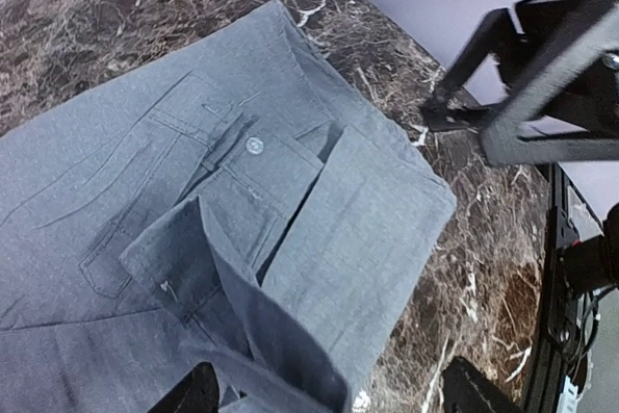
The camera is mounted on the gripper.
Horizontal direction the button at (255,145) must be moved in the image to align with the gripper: right.
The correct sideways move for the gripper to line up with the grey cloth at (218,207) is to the left.
